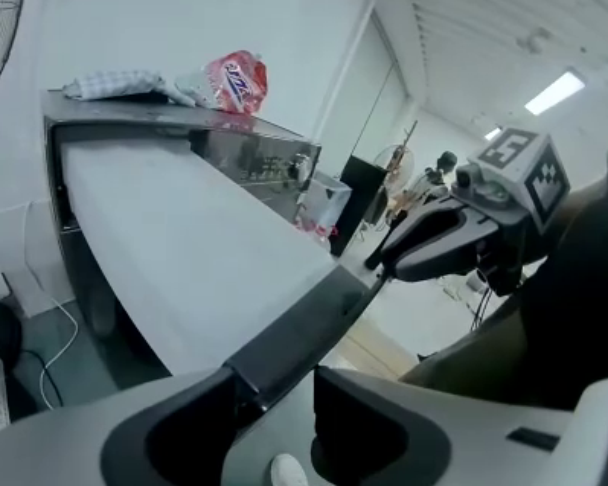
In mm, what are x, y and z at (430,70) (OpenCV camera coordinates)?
(2216, -2915, 3248)

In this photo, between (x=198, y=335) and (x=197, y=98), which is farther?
(x=197, y=98)

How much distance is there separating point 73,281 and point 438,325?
3.03 metres

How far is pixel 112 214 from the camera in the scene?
128 mm

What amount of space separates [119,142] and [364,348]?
1.89 meters

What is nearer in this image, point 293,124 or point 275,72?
point 275,72

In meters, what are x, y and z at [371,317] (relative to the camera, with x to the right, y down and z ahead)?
(0.635, 0.686, 2.062)

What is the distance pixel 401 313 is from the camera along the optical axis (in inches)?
91.81

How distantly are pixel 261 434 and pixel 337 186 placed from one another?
1878 mm

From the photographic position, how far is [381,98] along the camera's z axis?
3407 mm

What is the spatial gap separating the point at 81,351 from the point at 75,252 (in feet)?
2.45

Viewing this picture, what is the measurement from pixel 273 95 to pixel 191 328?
1.62 m

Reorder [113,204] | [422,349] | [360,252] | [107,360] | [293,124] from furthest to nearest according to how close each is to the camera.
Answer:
1. [360,252]
2. [422,349]
3. [293,124]
4. [107,360]
5. [113,204]

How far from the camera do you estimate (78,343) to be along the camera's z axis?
0.58 m

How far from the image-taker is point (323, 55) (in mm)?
1526

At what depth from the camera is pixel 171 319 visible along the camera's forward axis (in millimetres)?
105

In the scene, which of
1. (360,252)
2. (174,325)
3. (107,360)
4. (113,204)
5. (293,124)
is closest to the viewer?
(174,325)

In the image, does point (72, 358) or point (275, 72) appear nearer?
point (72, 358)

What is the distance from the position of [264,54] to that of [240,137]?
1.18 meters

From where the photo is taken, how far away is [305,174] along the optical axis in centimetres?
56.9

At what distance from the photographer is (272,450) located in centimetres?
64.2

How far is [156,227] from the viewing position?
0.14 m

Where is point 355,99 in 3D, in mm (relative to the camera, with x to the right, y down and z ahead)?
(710, -1863, 2764)
